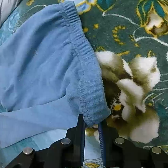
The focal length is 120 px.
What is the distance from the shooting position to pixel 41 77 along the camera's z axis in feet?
0.706

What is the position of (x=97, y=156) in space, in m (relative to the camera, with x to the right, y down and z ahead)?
(0.023, 0.140, 0.202)

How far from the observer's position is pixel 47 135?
0.243 m

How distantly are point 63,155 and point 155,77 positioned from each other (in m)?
0.154

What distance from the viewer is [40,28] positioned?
0.181 meters

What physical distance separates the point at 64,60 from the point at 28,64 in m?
0.083

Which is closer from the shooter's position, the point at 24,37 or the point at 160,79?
the point at 160,79

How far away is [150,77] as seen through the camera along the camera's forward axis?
0.156m

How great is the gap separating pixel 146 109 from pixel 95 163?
148 mm

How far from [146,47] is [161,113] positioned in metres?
0.100

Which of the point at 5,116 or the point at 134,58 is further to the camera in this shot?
the point at 5,116

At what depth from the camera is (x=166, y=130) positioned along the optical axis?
14.7 centimetres

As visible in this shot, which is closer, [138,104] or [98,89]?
[98,89]

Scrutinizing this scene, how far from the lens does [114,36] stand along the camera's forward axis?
0.560 feet

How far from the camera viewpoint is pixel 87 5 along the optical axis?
0.183m

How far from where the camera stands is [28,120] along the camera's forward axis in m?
0.243

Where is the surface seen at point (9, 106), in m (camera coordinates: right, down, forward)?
(-0.188, 0.056, 0.262)
